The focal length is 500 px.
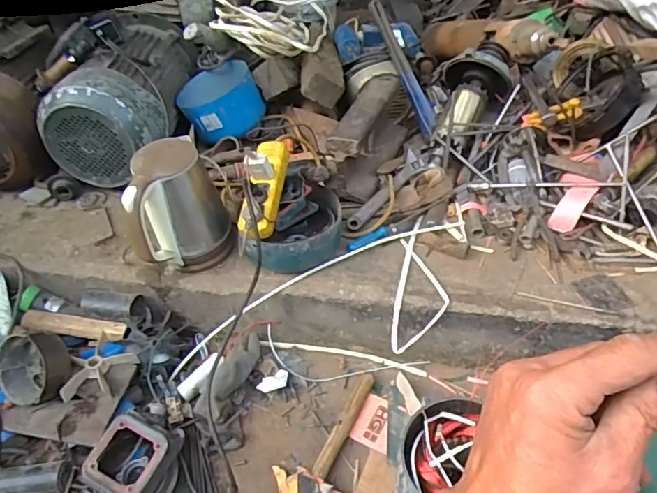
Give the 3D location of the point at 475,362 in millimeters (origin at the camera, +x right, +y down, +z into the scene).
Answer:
(277, 218, 952)

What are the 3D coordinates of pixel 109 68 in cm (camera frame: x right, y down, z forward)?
(-48.2, -39.3, 111.0)

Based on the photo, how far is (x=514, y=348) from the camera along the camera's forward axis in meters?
0.905

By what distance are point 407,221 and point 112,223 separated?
0.639 metres

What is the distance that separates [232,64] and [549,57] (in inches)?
31.14

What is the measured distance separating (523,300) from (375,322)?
0.871 feet

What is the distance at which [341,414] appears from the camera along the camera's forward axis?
900mm

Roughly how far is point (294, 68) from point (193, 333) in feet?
2.369

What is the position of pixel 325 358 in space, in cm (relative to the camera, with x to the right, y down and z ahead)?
(-0.7, 22.6, 101.7)

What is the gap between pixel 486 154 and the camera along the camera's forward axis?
1.125 metres

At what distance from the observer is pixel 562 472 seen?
0.233 meters

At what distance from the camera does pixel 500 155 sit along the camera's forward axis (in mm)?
1122

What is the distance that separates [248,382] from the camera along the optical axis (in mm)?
973

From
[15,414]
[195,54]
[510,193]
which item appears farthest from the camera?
[195,54]

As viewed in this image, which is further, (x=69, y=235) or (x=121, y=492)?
(x=69, y=235)

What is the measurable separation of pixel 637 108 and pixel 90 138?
112.7 cm

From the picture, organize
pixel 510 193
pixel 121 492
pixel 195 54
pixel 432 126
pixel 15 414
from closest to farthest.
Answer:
1. pixel 121 492
2. pixel 15 414
3. pixel 510 193
4. pixel 432 126
5. pixel 195 54

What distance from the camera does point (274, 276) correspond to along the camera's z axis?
3.202ft

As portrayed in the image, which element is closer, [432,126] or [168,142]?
[168,142]

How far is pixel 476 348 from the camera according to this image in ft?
3.045

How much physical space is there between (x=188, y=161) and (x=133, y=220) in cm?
14.3

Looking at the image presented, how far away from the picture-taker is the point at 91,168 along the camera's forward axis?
3.718 feet
